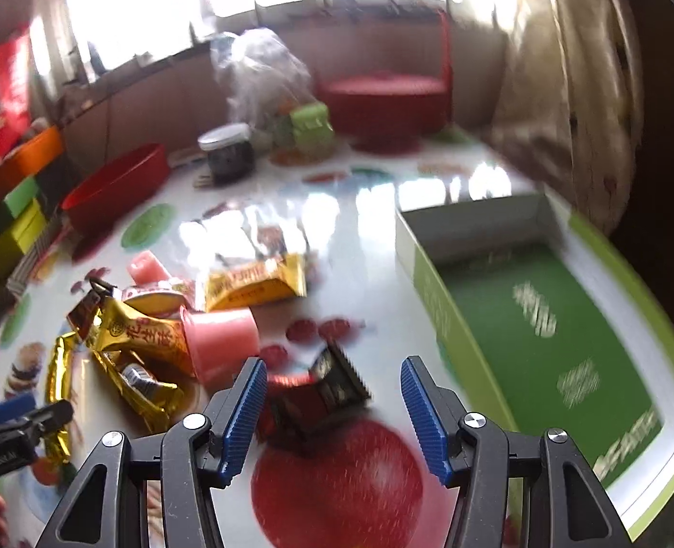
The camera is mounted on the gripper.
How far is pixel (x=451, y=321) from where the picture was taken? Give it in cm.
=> 14.1
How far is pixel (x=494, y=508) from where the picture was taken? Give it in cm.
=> 4.1
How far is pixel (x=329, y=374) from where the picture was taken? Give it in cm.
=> 13.4
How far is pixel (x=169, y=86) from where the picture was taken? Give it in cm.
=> 46.2
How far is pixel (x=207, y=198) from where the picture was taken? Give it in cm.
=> 33.1
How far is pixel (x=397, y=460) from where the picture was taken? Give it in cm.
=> 11.9
